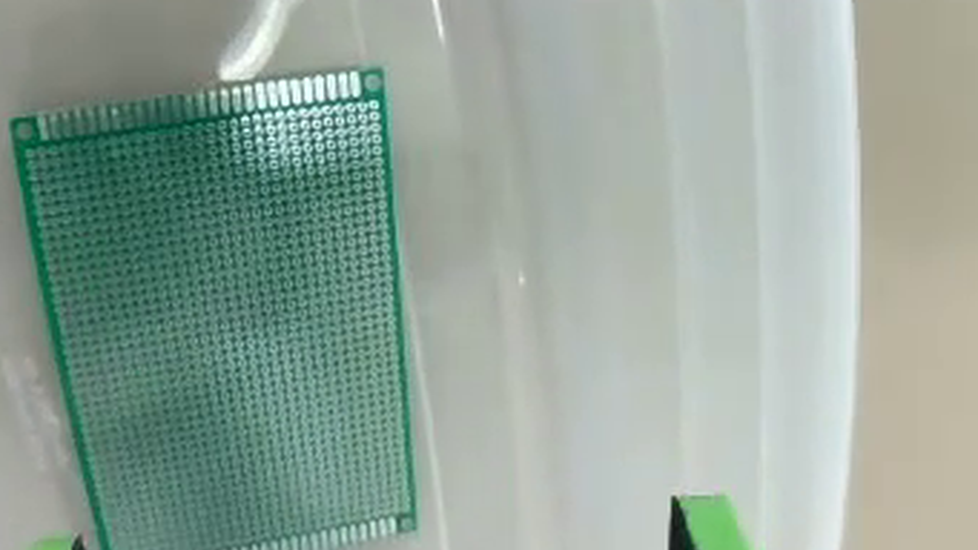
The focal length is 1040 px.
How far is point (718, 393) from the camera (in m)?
0.181
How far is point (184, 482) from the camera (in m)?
0.244
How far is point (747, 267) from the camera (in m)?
0.162
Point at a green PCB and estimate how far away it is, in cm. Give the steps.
Pixel: (219, 327)
Edges: (56, 354), (402, 301)
Size in the image = sqrt((402 - 56)**2 + (354 - 301)**2) = 350 px
Actual size ~ 8.0 cm
Depth = focal length * actual size / size in the image = 1040 * 8.0 / 350 = 23.8 cm
